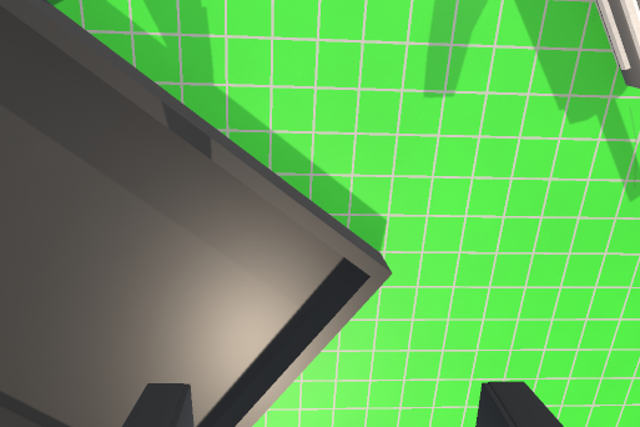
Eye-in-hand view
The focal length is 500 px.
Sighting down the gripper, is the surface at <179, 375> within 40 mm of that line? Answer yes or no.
no
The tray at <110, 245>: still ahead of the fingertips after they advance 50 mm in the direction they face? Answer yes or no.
yes
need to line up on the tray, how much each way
left: 81 mm, up: 12 mm
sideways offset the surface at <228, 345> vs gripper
left: 37 mm
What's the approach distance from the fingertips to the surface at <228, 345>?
around 89 mm
